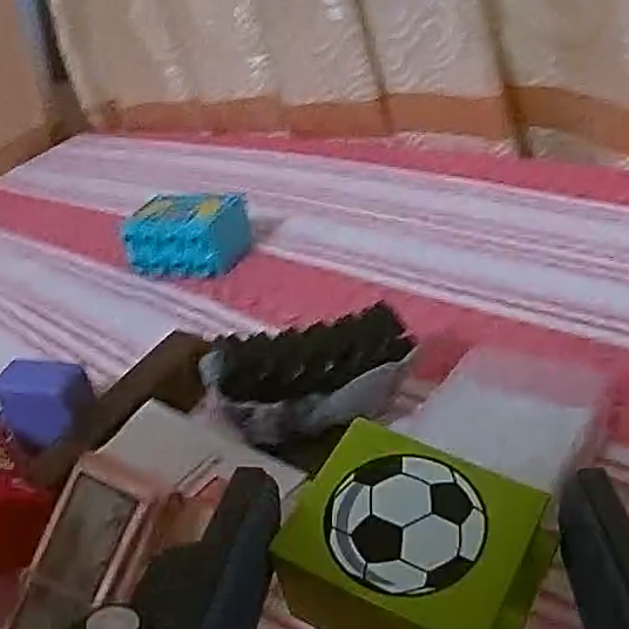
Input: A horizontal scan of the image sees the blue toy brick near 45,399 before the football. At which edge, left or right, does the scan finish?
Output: right
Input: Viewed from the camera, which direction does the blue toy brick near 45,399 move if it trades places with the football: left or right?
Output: right
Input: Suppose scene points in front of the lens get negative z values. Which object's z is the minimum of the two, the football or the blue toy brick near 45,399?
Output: the blue toy brick
